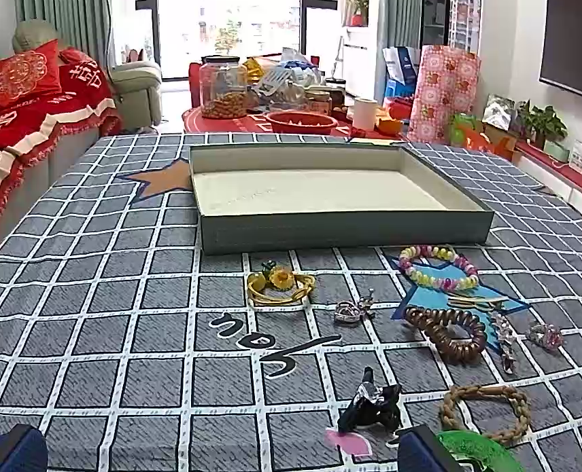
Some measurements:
The black hair clip near (368, 410) and the surface at (390, 392) are 0.6 inches apart.
Of the surface at (345, 286) and the surface at (390, 392), the camera is closer to the surface at (390, 392).
The distance separating the surface at (421, 297) and the surface at (538, 84) is roughly 108.5 inches.
